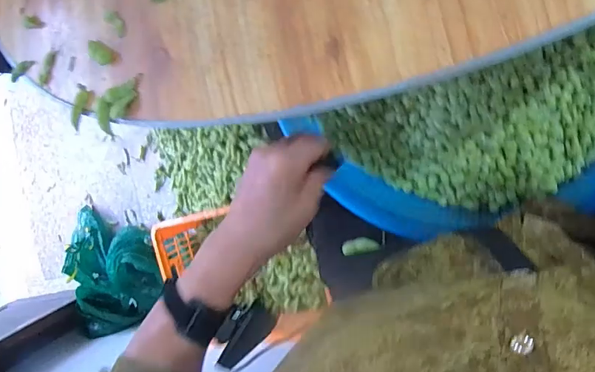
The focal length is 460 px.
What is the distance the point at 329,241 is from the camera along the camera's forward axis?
0.525 meters

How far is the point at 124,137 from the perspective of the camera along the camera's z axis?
1.414 meters

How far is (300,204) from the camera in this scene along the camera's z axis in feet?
1.188

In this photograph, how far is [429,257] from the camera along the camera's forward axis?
38.6 centimetres

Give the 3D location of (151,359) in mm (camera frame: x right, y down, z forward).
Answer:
(-125, 133, 339)

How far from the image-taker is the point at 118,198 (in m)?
1.484

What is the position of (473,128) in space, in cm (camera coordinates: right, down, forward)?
(17.6, -6.1, 43.4)

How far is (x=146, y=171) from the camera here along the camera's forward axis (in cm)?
139.7

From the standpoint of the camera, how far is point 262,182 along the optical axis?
1.140 ft

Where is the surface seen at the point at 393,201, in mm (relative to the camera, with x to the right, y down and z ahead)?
(102, 16, 477)

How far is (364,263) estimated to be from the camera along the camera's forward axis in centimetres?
51.1

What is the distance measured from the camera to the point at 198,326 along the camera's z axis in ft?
1.157
